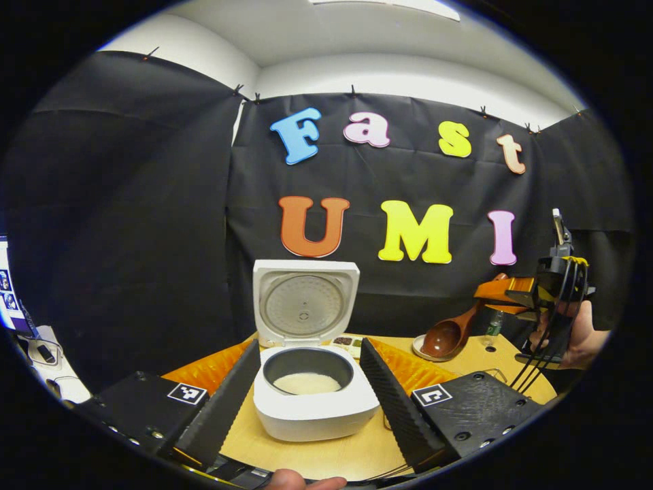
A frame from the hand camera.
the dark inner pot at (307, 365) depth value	47.4 centimetres.
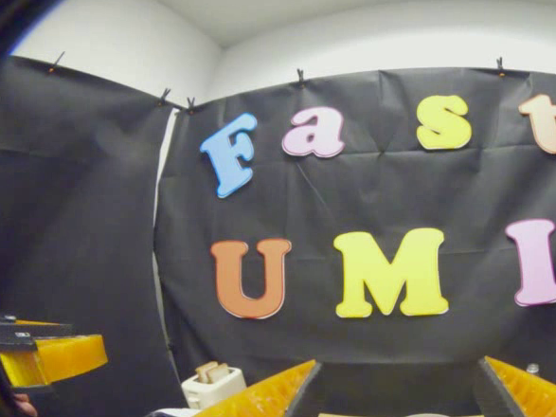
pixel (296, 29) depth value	186.8 centimetres.
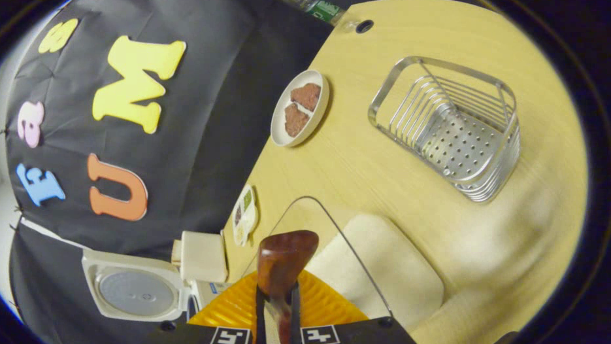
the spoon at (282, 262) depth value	8.4 centimetres.
